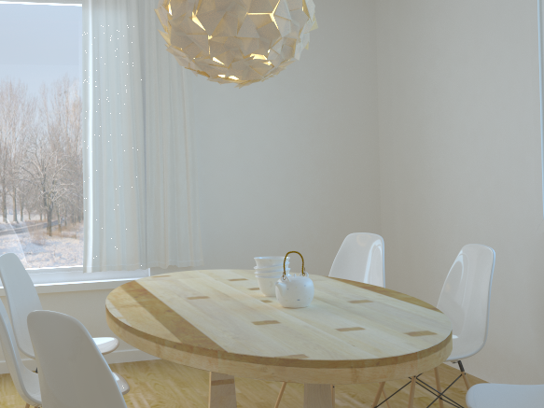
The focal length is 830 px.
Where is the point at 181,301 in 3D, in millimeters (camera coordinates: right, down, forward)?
(-367, 391, 3357)

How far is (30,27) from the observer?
531 cm

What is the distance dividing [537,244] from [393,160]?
1.68m

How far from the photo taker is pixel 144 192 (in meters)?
5.38

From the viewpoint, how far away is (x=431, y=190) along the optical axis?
5328 millimetres

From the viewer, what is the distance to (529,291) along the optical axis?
173 inches

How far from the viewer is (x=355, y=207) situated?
5.98 m

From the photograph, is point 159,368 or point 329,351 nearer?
point 329,351

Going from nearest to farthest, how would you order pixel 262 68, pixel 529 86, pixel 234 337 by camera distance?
pixel 234 337
pixel 262 68
pixel 529 86

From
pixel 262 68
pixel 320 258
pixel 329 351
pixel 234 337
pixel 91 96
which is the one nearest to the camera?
pixel 329 351

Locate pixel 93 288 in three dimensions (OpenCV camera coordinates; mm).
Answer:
(-1154, 548, 5358)

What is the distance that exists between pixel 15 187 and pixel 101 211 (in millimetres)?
576

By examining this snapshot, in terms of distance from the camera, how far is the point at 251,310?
10.2ft

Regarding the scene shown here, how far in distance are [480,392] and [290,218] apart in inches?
120

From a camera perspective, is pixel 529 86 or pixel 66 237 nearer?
pixel 529 86

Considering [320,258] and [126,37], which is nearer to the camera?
[126,37]

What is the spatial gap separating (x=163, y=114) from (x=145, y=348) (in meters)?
2.92

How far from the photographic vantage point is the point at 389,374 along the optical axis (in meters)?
2.32

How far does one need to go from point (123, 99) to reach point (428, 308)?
295 cm

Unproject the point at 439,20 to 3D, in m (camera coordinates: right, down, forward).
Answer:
(1.05, -1.15, 5.14)

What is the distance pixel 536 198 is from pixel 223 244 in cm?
223

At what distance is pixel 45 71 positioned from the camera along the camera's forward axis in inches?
211

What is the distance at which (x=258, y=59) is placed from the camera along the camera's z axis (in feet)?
10.1
